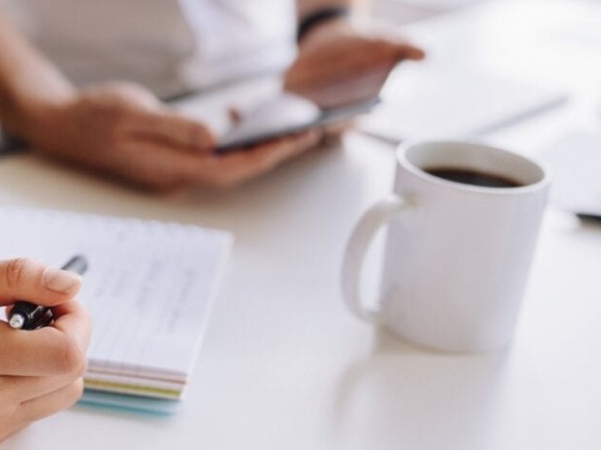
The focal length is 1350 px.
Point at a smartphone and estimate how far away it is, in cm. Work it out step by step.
Location: (290, 130)
Endpoints: (215, 150), (379, 100)
Size in pixels = sqrt((379 - 215)**2 + (150 - 100)**2) = 171 px
Real size ~ 11.7 cm
Depth = focal length * real size / size in pixels = 1350 * 11.7 / 171 = 92.4 cm
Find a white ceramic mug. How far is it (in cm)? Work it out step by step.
Location: (452, 247)
Endpoints: (411, 339), (495, 149)
Size in pixels = sqrt((495 - 411)**2 + (339 - 149)**2) = 208 px
Real size ~ 11.4 cm
Depth = focal length * real size / size in pixels = 1350 * 11.4 / 208 = 74.0 cm
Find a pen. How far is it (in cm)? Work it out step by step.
Location: (38, 312)
Endpoints: (15, 329), (85, 258)
Size in pixels = sqrt((85 - 15)**2 + (329 - 258)**2) = 100 px
Real size ~ 4.8 cm
Depth = focal length * real size / size in pixels = 1350 * 4.8 / 100 = 64.8 cm
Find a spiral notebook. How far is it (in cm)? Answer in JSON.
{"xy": [117, 282], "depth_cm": 78.4}
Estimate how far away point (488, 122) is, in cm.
106.5
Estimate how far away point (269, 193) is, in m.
0.954
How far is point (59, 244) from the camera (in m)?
0.824
